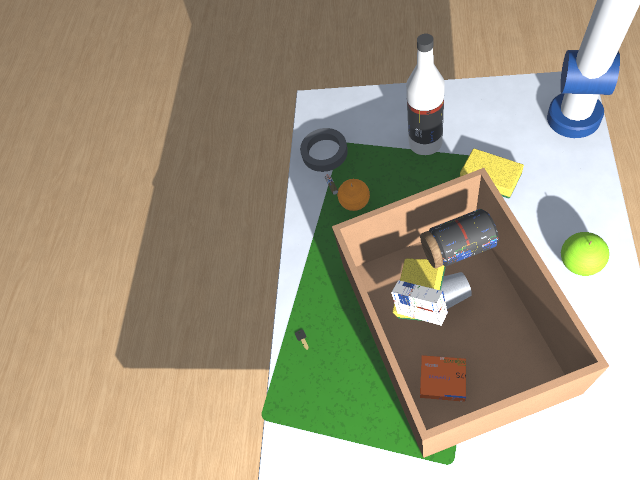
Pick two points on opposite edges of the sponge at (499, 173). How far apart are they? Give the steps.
Real size ≈ 11.5 cm
Edge pixels: (467, 159), (517, 182)
Size in pixels = √((517 − 467)² + (182 − 159)²) = 55 px
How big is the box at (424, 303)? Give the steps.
Real size ≈ 9.4 cm
Edge pixels: (392, 294), (446, 309)
Size in pixels = √((446 − 392)² + (309 − 294)²) = 56 px
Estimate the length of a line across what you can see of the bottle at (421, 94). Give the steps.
Real size ≈ 7.1 cm
Edge pixels: (407, 94), (443, 94)
Size in pixels = 443 − 407 = 36 px
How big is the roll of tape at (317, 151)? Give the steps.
Real size ≈ 10.6 cm
Edge pixels: (301, 155), (346, 144)
Size in pixels = √((346 − 301)² + (155 − 144)²) = 46 px
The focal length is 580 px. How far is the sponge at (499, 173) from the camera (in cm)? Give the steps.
Distance = focal length × real size ÷ size in pixels = 580 × 11.5 ÷ 55 = 121.3 cm
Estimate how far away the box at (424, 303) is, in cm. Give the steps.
Distance = focal length × real size ÷ size in pixels = 580 × 9.4 ÷ 56 = 97.4 cm
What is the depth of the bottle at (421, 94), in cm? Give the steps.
Distance = focal length × real size ÷ size in pixels = 580 × 7.1 ÷ 36 = 114.4 cm
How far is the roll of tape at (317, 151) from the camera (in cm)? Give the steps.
Distance = focal length × real size ÷ size in pixels = 580 × 10.6 ÷ 46 = 133.7 cm
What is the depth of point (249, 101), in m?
2.461
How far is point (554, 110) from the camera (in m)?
1.256
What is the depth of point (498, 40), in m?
2.397
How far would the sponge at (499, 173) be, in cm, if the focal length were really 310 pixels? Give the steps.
Distance = focal length × real size ÷ size in pixels = 310 × 11.5 ÷ 55 = 64.8 cm
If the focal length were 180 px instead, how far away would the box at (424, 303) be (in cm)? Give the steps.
Distance = focal length × real size ÷ size in pixels = 180 × 9.4 ÷ 56 = 30.2 cm
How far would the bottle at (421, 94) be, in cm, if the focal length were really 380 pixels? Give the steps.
Distance = focal length × real size ÷ size in pixels = 380 × 7.1 ÷ 36 = 74.9 cm
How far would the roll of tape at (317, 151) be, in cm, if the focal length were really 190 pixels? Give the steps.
Distance = focal length × real size ÷ size in pixels = 190 × 10.6 ÷ 46 = 43.8 cm
